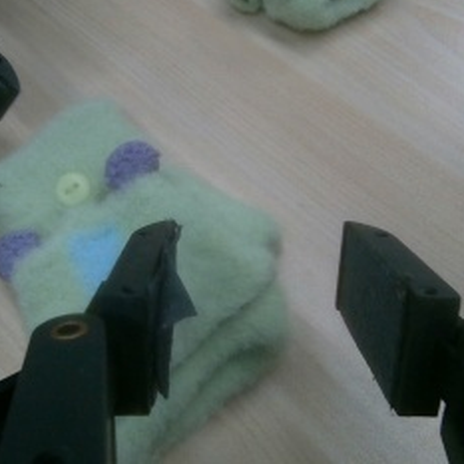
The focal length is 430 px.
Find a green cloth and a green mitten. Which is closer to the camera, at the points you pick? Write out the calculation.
Green cloth: pixel (62, 233), depth ≈ 13.0 cm
Green mitten: pixel (307, 8), depth ≈ 17.5 cm
Comparison: 13.0 < 17.5
Answer: green cloth
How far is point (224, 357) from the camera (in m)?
0.116
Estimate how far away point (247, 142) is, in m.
0.166
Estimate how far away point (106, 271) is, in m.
0.120
